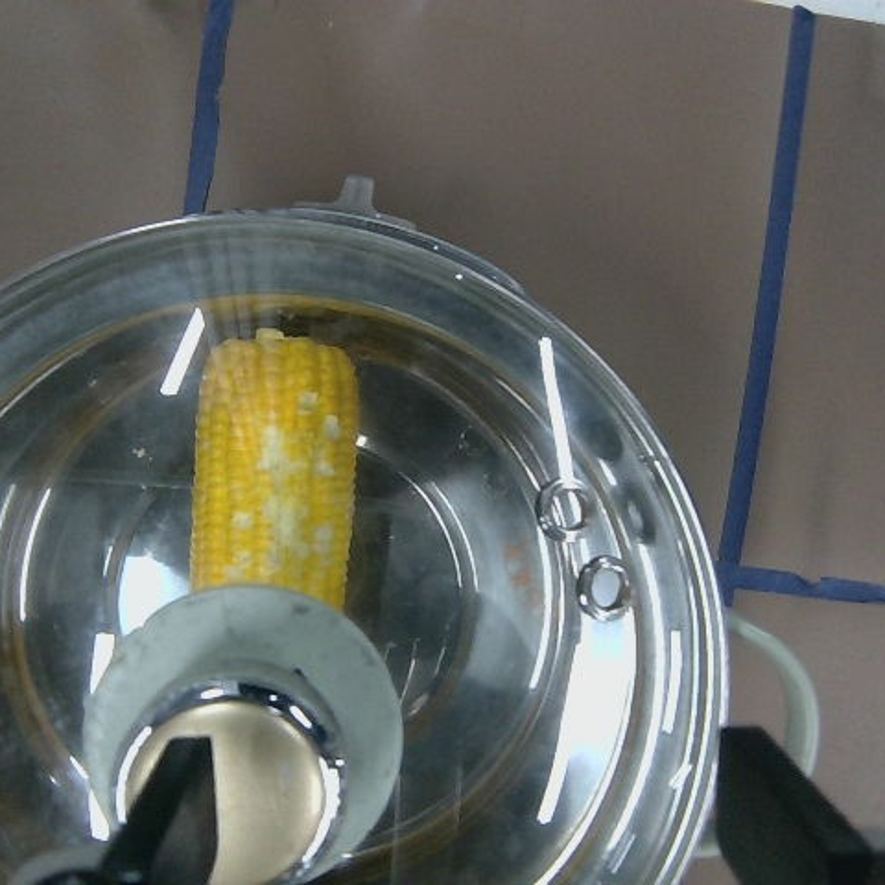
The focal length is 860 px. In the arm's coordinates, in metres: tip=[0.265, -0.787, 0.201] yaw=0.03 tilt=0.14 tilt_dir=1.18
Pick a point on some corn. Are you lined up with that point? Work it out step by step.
Corn: pixel (279, 397)
Spot straight below the gripper: (406, 602)
Offset right in the picture ≈ -0.040 m
Offset up in the picture ≈ 0.074 m
Picture right, in the arm's axes = (cos(yaw), sin(yaw)) = (cos(0.03), sin(0.03)) = (1.000, 0.030)
Picture up, in the arm's axes = (-sin(yaw), cos(yaw)) = (-0.030, 1.000)
Move = offset right × picture right + offset up × picture up = -0.040 × (1.000, 0.030) + 0.074 × (-0.030, 1.000) = (-0.042, 0.073) m
Target = tip + move = (0.265, -0.787) + (-0.042, 0.073) = (0.223, -0.714) m
Length of the move = √((-0.042)² + 0.073²) = 0.084 m
Lined up (within 0.02 m)? 0.084 ≥ 0.02, so no
